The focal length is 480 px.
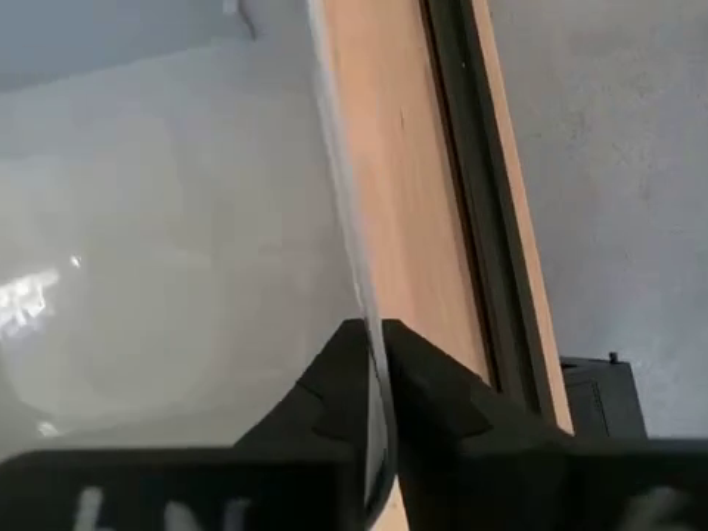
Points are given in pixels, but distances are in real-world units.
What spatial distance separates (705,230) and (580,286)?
0.335 meters

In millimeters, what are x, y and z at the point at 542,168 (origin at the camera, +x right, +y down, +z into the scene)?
(426, -220, 1095)

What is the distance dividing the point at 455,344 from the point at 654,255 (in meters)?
1.069

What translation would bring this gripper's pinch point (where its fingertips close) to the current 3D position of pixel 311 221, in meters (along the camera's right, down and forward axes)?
(-0.020, -0.035, 0.066)

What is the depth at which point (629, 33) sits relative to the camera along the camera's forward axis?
1165 millimetres

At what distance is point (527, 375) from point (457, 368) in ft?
0.521

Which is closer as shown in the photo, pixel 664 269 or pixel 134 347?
pixel 134 347

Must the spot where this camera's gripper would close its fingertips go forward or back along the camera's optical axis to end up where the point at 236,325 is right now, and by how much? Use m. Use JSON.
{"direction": "forward", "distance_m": 0.065}

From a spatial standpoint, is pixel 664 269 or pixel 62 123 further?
pixel 664 269

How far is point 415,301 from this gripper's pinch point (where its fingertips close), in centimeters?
12.0

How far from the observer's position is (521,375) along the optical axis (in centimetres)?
22.1

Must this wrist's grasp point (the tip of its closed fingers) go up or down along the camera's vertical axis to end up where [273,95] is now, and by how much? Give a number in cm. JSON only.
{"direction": "up", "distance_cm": 8.3}

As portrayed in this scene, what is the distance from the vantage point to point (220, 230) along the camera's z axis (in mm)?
177

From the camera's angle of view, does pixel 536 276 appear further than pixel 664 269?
No

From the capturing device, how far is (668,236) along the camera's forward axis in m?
1.102

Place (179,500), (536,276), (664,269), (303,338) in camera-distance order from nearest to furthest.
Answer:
(179,500), (303,338), (536,276), (664,269)

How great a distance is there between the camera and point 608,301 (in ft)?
3.485

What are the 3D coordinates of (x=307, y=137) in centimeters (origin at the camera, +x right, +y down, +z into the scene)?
(-1.8, -4.8, 17.7)

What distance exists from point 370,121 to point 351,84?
21mm

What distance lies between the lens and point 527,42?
1.139 meters

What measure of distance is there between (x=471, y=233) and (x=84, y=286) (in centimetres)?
17.4

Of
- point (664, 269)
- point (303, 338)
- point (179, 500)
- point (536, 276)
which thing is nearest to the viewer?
point (179, 500)

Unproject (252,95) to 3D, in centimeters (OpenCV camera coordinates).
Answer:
(-3.9, -6.5, 17.8)

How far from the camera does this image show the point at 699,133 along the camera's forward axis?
1.148 meters

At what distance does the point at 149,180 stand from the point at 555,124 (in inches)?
44.08

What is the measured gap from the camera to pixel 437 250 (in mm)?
233

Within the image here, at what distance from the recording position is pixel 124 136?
0.180 metres
